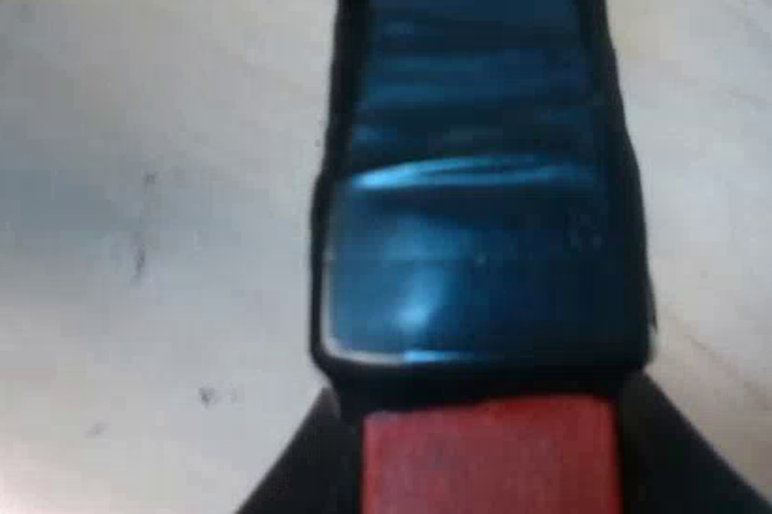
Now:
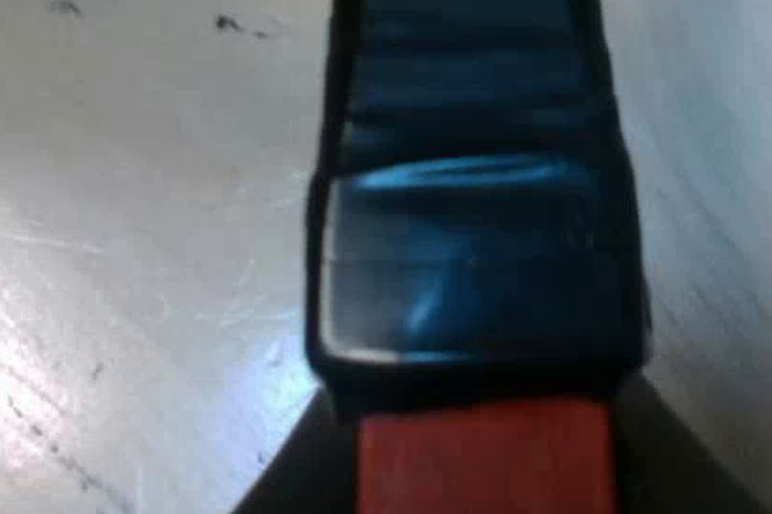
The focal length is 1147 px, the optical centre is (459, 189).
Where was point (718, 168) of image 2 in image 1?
hidden
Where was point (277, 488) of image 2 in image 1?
on the gripper
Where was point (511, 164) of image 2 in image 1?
moved
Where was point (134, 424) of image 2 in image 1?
out of view
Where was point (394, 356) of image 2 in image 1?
moved
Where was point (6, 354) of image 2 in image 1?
out of view
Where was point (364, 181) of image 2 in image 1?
moved
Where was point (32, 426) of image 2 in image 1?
out of view
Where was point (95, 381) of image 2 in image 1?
out of view
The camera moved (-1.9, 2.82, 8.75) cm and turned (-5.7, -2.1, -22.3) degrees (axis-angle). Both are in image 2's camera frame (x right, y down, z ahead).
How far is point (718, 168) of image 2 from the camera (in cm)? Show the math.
Same point in image 1: hidden, so can't triangulate
Depth ≈ 19.1 cm
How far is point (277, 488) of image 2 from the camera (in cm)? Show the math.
Same point in image 1: it moves with the camera, so can't triangulate
Depth ≈ 8.7 cm
